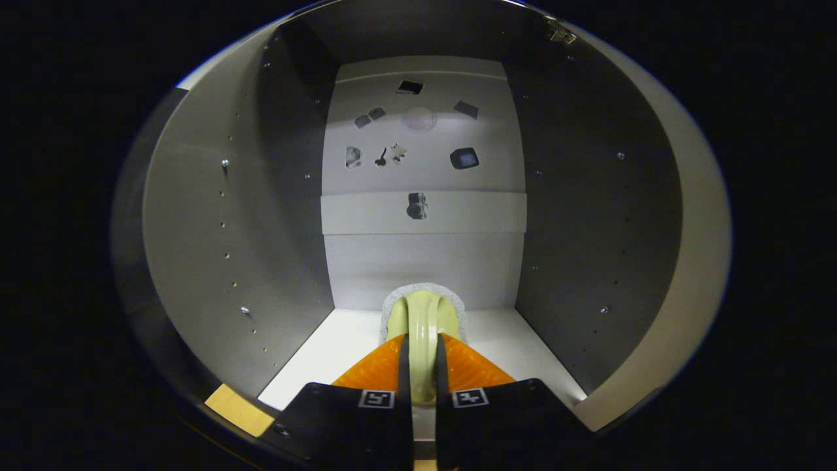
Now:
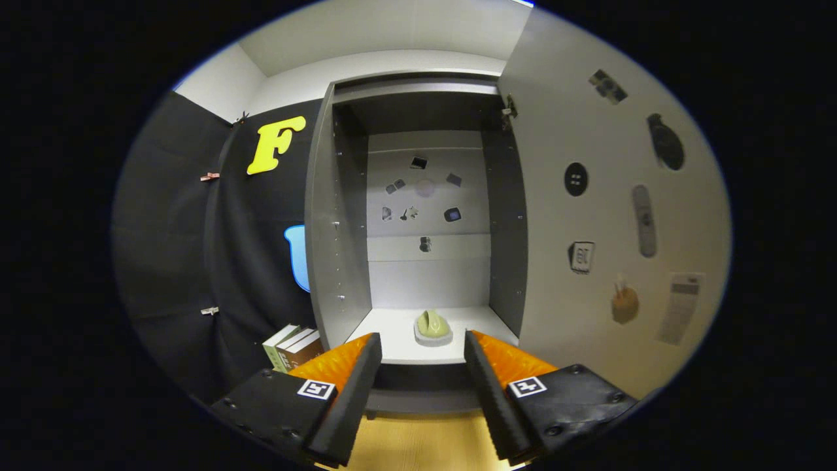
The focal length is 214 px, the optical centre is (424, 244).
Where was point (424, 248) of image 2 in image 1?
[414, 213]
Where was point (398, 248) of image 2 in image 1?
[372, 212]
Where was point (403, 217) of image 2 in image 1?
[379, 161]
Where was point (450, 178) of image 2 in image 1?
[459, 107]
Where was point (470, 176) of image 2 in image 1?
[491, 106]
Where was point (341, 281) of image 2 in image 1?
[241, 279]
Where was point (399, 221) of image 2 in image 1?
[373, 167]
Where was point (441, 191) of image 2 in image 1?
[444, 123]
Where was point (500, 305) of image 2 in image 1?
[542, 315]
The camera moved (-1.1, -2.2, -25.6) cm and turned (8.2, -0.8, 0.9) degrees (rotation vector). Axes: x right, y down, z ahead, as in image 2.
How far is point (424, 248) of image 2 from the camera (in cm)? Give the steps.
Match in image 1: (414, 213)
Lens distortion: small
With the camera's turn undone = (414, 213) rotated by (-8.2, 0.8, -0.9) degrees = (417, 244)
Parallax in x = 417 - 424 = -7 px, too small to triangulate
Depth by eye ≈ 61.0 cm
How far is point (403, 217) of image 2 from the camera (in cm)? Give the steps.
Match in image 1: (379, 161)
Lens distortion: too large to triangulate
Depth by eye ≈ 61.3 cm
